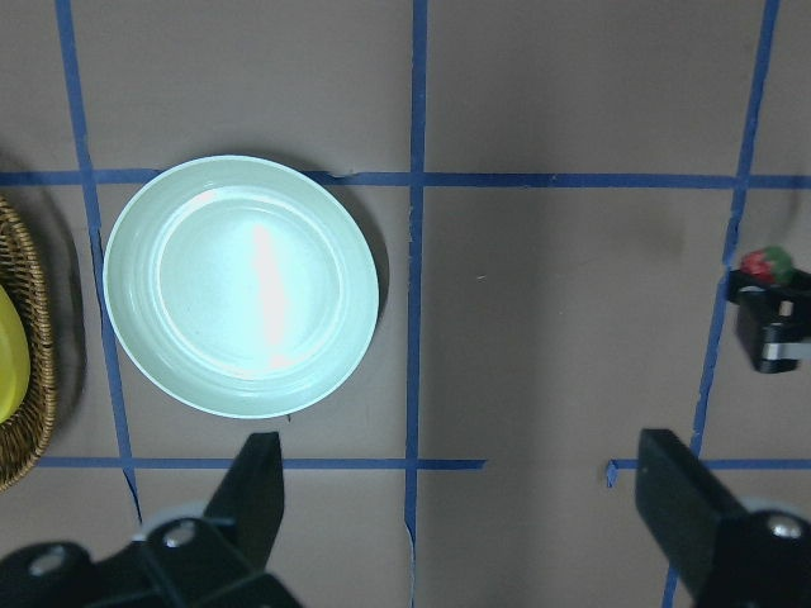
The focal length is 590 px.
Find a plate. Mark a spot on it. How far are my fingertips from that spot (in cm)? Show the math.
Where the fingertips would meet: pixel (458, 445), depth ≈ 15.9 cm
Plate: pixel (241, 278), depth ≈ 44.6 cm
Forward = object depth − fingertip depth = 44.6 − 15.9 = 28.7 cm
Right of the fingertips ≈ -14.3 cm
Down from the fingertips ≈ -5.6 cm
Total distance = √(forward² + right² + down²) = √(28.7² + (-14.3)² + (-5.6)²) = 32.6 cm
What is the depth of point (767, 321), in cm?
30.3
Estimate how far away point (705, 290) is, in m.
0.46
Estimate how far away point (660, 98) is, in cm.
41.8
